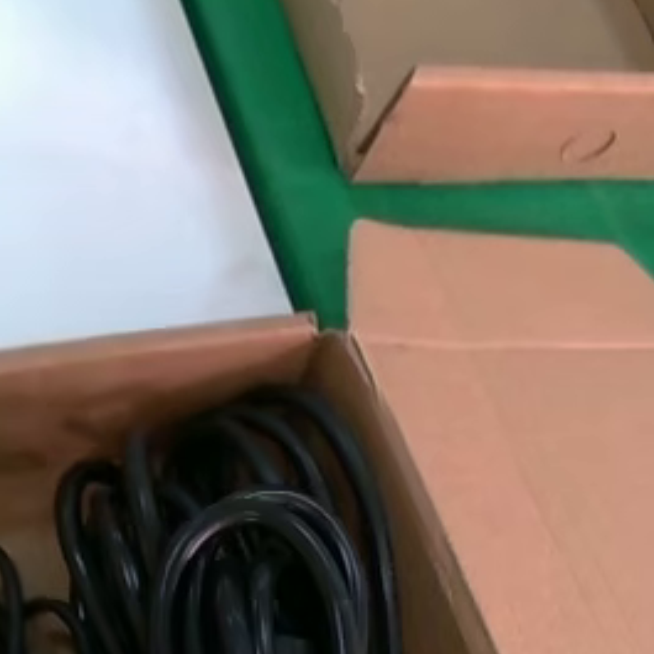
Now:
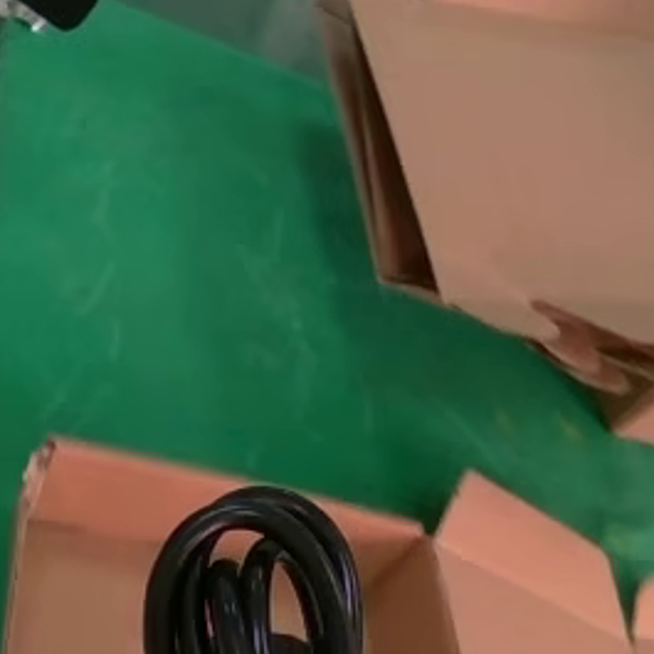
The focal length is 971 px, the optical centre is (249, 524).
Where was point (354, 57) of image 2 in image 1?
out of view
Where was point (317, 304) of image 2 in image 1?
out of view
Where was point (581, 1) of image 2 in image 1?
out of view
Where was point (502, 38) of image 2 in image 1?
out of view
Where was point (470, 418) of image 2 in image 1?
out of view
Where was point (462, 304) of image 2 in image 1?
out of view
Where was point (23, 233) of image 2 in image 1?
out of view
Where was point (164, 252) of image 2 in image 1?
out of view
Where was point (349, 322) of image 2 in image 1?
out of view
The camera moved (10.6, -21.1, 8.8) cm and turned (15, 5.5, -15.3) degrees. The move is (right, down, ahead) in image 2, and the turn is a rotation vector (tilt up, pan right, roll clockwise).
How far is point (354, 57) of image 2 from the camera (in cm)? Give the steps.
Same point in image 1: out of view, so can't triangulate
Depth by eye ≈ 55.8 cm
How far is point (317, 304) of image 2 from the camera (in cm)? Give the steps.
Same point in image 1: out of view, so can't triangulate
Depth by eye ≈ 57.7 cm
